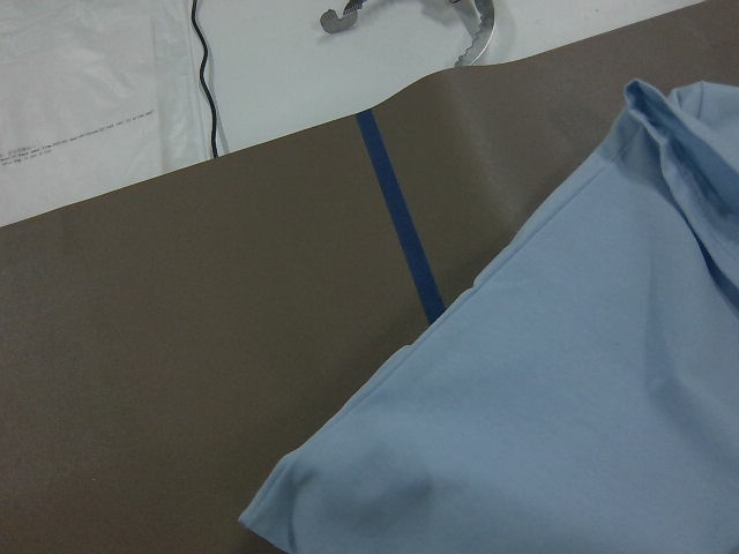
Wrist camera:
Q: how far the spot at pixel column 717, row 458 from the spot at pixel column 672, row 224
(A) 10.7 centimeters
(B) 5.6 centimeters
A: A
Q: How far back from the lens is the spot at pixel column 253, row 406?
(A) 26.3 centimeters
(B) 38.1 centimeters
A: A
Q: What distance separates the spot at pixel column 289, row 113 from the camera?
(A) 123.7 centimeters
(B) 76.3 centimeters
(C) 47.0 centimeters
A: C
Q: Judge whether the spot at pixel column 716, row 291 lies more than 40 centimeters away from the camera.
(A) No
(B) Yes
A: A
